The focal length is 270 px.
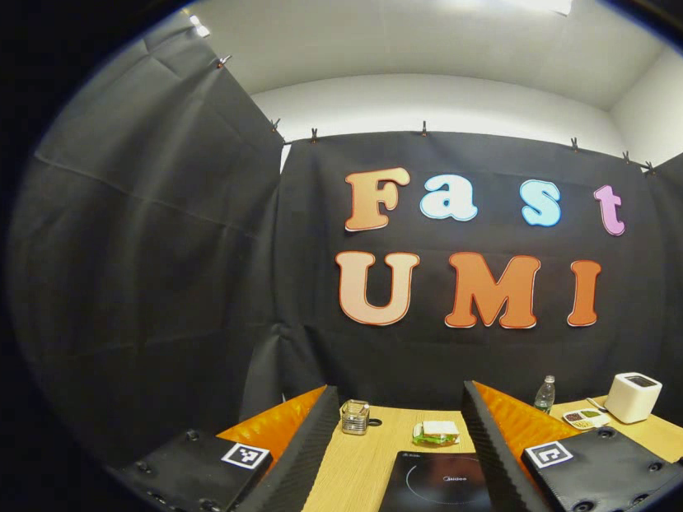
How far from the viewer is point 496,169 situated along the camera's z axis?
0.947 m

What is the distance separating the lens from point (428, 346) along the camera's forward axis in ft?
2.910

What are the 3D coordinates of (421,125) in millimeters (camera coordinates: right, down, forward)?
(375, -788, 1181)

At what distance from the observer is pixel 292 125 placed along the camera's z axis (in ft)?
4.644

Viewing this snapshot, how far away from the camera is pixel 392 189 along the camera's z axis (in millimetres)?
1085

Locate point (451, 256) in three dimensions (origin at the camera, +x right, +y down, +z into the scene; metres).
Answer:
(0.412, -0.002, 0.927)

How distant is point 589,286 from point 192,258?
1.448 m

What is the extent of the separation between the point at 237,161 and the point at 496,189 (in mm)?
1047

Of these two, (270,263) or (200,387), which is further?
(270,263)

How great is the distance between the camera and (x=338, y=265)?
1083 millimetres

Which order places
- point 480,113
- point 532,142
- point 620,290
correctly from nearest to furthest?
point 620,290, point 532,142, point 480,113

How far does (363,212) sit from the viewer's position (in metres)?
1.102

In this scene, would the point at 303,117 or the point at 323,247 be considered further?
the point at 303,117

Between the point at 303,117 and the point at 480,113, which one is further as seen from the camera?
the point at 303,117

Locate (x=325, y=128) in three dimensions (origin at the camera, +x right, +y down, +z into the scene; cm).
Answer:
(-12.4, -81.0, 133.3)

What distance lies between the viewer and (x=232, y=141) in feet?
2.817

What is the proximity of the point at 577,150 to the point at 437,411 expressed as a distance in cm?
156.4

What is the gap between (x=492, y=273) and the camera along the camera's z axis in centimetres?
86.2

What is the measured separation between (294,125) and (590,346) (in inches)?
78.90

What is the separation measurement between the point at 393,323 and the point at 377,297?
0.127 meters

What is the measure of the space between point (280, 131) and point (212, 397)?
157.1 cm

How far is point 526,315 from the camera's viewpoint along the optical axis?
2.572 ft

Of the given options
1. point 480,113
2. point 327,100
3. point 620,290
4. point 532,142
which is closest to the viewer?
point 620,290
